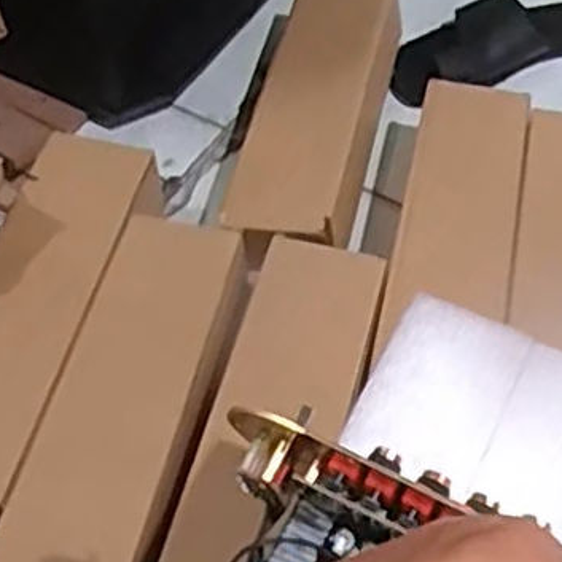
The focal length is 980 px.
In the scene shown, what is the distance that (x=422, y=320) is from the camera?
426 mm

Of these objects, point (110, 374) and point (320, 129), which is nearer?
point (110, 374)

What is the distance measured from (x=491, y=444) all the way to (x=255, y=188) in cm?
42.4

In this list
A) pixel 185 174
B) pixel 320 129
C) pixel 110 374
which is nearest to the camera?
pixel 110 374

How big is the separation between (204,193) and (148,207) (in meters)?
0.116

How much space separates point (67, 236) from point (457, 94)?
344 millimetres

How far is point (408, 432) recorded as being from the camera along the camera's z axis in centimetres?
40.1

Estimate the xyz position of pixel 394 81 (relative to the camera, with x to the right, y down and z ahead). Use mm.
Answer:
(109, -192, 933)

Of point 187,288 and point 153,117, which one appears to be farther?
point 153,117

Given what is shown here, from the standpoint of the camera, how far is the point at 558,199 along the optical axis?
2.517 feet

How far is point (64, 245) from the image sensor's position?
0.760 metres

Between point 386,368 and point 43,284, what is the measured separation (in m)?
0.396

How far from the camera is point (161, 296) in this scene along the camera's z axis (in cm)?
74.1

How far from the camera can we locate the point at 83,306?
735 mm

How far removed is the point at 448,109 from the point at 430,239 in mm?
138

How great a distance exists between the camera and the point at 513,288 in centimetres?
72.1

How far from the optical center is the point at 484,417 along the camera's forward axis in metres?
0.404

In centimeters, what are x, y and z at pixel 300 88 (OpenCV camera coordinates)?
(1.6, -16.4, 83.0)

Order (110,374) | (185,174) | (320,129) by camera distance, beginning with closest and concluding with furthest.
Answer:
(110,374)
(320,129)
(185,174)

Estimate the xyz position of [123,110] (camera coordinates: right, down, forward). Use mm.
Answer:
(-146, -158, 914)

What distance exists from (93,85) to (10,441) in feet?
1.152

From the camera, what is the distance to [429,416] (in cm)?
40.5

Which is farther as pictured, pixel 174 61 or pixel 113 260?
pixel 174 61
